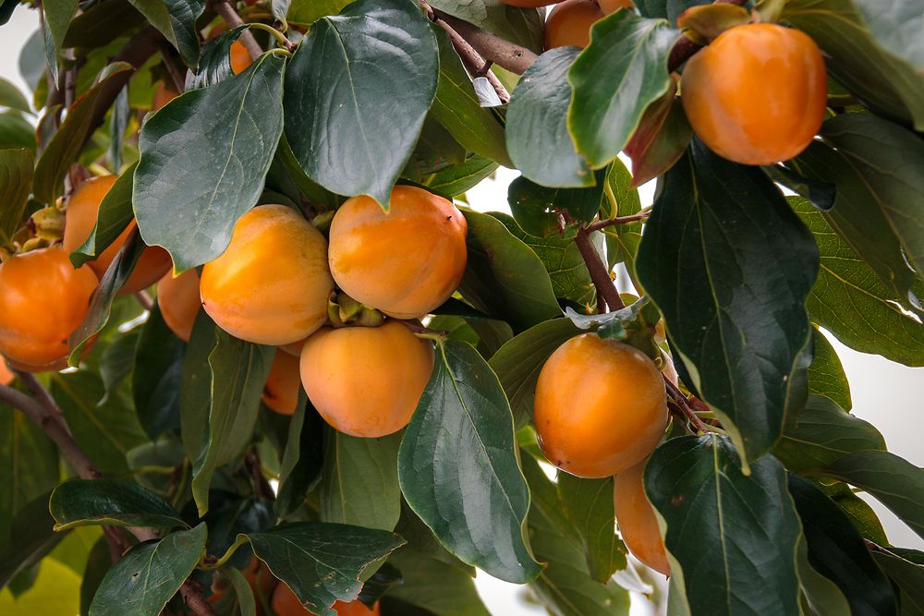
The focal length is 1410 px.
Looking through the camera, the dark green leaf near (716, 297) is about 67 cm away.
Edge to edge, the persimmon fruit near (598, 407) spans 7 cm.
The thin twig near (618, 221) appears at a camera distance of 79 cm.
